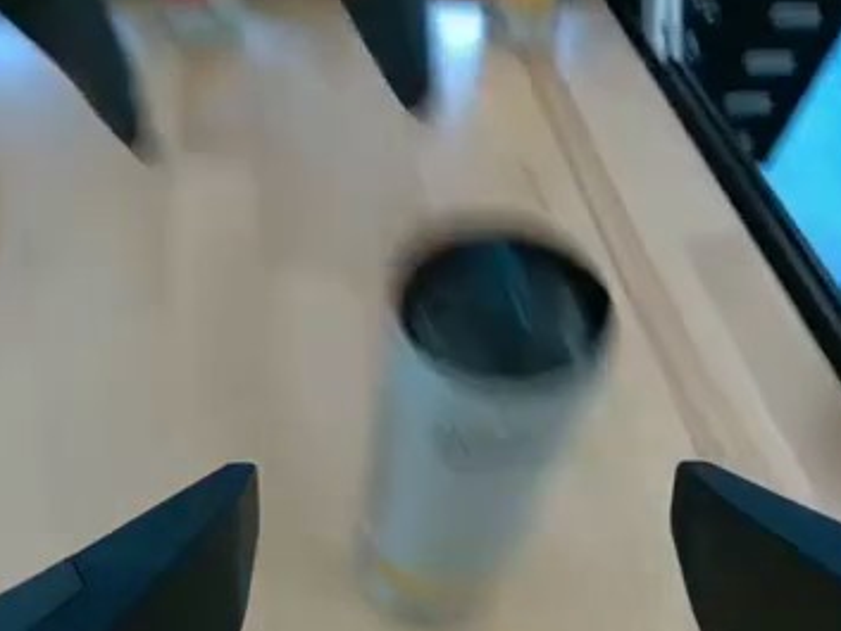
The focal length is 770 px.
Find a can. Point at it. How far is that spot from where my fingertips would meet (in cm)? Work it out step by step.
Where the fingertips would meet: pixel (457, 496), depth ≈ 11.0 cm
Can: pixel (503, 303), depth ≈ 20.4 cm
Forward = object depth - fingertip depth = 20.4 - 11.0 = 9.4 cm
Right of the fingertips ≈ 2.1 cm
Down from the fingertips ≈ -3.4 cm
Straight-line distance = √(forward² + right² + down²) = √(9.4² + 2.1² + (-3.4)²) = 10.2 cm
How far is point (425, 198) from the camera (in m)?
0.449
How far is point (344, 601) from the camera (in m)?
0.300
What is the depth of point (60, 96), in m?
0.483
